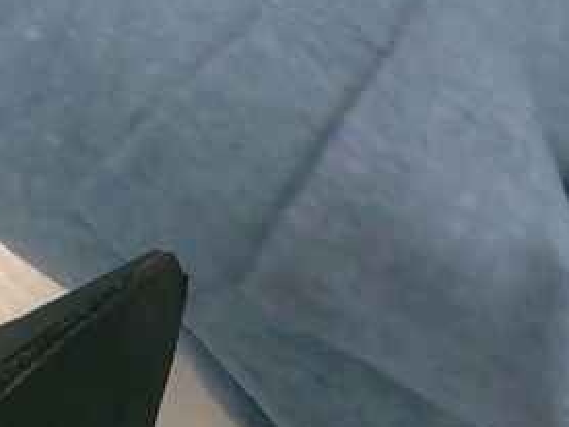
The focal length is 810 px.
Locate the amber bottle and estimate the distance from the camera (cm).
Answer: Not in this picture.
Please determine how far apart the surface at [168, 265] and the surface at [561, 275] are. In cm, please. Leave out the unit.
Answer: 8
